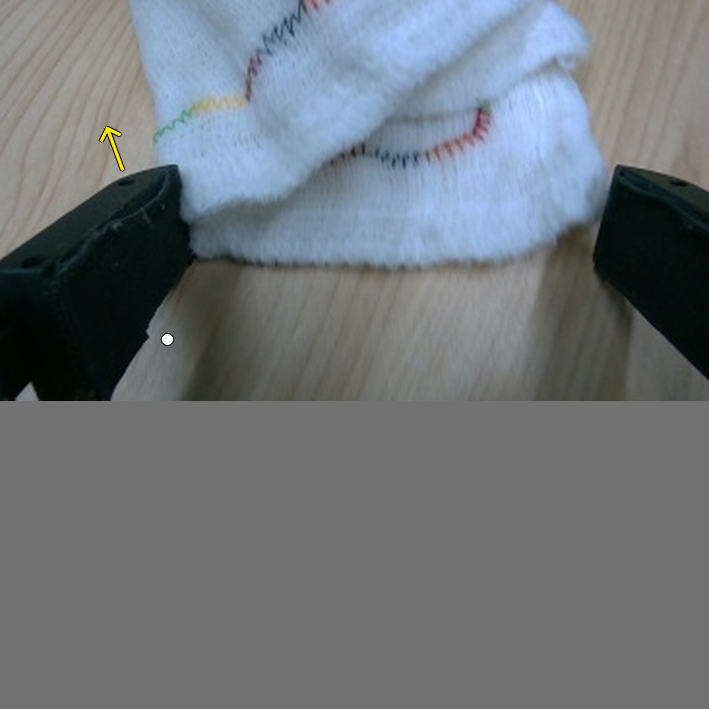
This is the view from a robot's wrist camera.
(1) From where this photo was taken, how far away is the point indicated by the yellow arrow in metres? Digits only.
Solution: 0.107
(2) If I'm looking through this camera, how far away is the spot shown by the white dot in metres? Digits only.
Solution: 0.089
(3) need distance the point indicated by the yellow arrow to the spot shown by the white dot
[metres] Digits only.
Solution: 0.056
